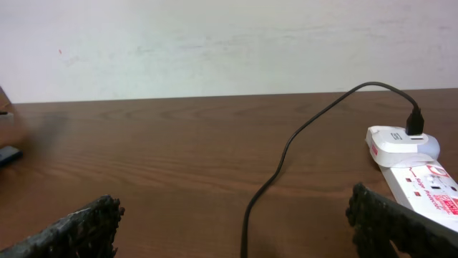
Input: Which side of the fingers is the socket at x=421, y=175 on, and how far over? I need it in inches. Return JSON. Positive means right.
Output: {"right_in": 9.3}
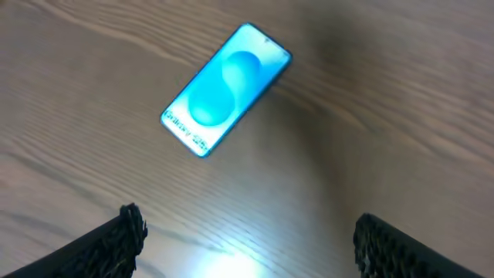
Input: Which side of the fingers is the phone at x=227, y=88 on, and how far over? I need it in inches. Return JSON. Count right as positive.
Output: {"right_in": -1.0}
